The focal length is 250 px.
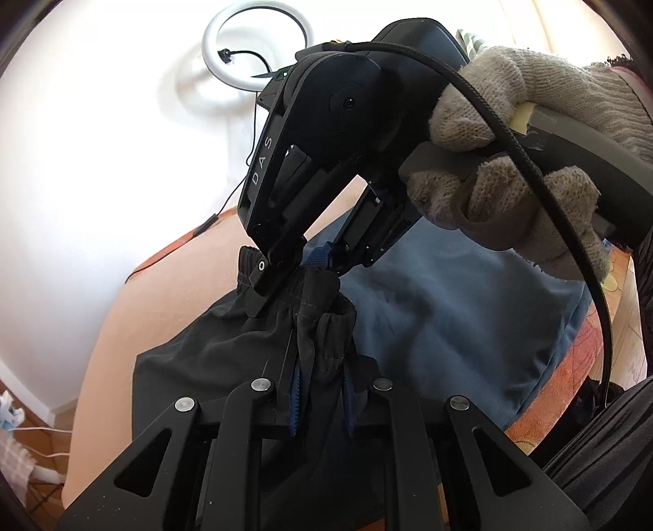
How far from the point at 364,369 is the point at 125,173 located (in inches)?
26.29

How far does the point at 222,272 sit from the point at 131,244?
42.0 centimetres

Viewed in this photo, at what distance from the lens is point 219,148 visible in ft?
1.692

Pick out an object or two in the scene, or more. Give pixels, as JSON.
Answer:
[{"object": "black cable", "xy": [571, 229]}, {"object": "ring light", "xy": [255, 49]}]

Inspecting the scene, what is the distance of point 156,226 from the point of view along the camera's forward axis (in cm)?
54.1

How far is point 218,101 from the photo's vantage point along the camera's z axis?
45.5cm

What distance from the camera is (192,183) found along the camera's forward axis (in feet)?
1.748

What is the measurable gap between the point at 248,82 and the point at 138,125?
283mm

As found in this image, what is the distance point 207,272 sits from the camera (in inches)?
13.97

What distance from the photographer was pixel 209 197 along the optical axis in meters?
0.566

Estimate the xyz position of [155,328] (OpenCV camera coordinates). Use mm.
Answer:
(-230, 79, 285)

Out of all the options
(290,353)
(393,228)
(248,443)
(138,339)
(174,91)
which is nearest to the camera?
(248,443)

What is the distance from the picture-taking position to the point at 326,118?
77 mm

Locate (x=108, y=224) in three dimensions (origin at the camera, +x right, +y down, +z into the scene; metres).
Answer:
(-0.560, -0.120, 0.473)

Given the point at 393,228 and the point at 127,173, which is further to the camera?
the point at 127,173

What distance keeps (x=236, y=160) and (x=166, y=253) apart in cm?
28.0

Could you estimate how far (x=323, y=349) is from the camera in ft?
0.321

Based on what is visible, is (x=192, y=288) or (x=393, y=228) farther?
(x=192, y=288)
